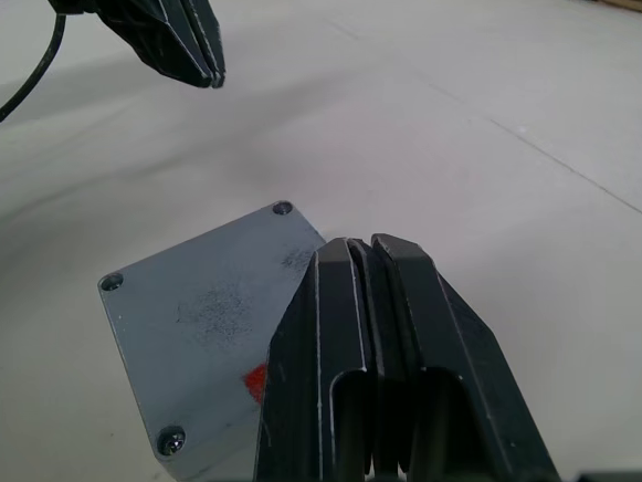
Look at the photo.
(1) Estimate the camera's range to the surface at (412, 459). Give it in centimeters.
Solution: 6.3
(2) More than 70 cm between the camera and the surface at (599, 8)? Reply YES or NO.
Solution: NO
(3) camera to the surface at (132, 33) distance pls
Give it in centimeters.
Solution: 13.1
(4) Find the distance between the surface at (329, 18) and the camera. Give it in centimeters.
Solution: 44.5
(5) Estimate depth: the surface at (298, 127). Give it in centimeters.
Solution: 29.9
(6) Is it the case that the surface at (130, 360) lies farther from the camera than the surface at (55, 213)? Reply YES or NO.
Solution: NO
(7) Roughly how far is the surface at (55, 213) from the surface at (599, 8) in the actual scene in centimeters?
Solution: 52.9
